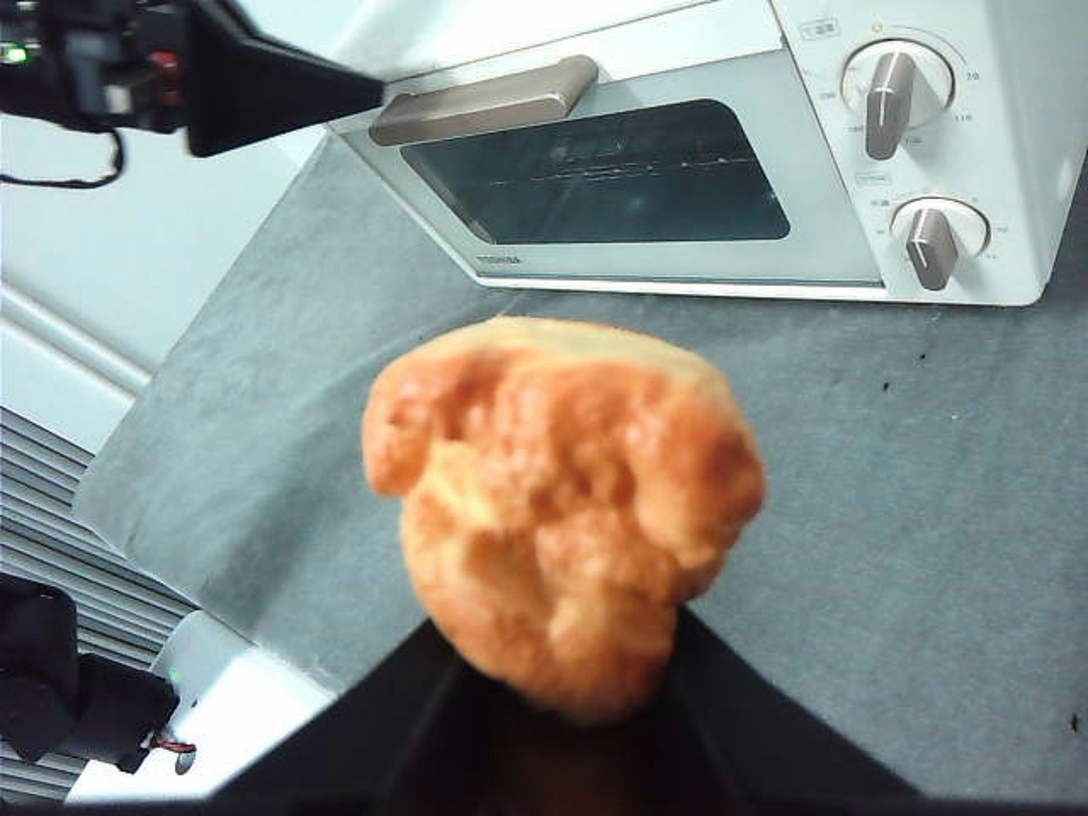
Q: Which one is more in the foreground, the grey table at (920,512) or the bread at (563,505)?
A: bread
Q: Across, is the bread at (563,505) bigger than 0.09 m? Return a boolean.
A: false
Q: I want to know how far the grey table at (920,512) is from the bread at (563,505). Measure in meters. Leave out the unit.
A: 0.304
